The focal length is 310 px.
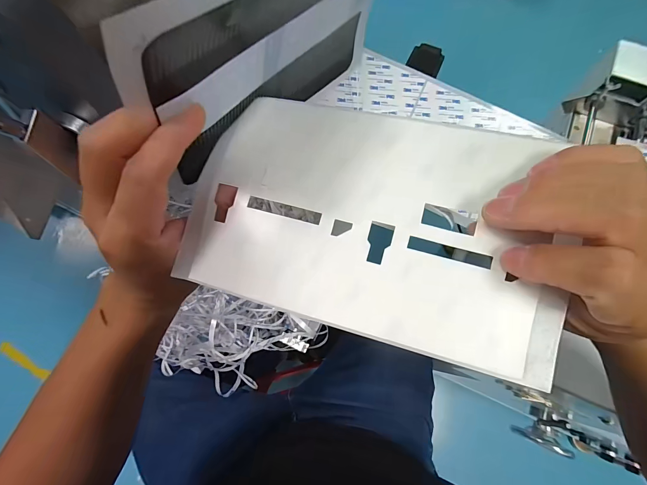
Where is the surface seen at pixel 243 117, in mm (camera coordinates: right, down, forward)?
(-51, -80, 198)

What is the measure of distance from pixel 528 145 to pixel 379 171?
0.08 meters

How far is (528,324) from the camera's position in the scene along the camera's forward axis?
0.16 metres

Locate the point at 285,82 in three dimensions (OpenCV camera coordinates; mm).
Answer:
(-27, -116, 224)

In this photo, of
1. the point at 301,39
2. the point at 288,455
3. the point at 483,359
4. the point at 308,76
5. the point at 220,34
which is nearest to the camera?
the point at 220,34

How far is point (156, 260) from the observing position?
17.3 cm

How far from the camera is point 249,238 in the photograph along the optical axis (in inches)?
6.93

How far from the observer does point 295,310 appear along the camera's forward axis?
0.537 feet

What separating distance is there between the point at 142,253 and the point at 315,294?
95 mm

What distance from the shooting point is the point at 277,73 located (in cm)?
20.5

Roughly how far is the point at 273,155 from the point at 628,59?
545 mm

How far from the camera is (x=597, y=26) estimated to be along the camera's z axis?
5.171 ft

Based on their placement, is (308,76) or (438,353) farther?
(308,76)

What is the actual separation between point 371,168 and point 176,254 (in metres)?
0.12

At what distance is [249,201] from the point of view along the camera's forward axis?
17.9cm

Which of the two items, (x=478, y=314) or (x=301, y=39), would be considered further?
(x=301, y=39)

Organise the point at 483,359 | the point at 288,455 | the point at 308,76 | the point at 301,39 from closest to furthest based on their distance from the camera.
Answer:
1. the point at 483,359
2. the point at 301,39
3. the point at 308,76
4. the point at 288,455

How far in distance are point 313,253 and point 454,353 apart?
0.09 metres

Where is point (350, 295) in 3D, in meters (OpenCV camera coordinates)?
(0.015, 0.028, 0.165)

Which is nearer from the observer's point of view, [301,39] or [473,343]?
[473,343]

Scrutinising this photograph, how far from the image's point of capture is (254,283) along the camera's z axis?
171mm

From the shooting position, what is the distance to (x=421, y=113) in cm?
45.4

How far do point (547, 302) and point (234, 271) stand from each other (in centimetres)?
16.5
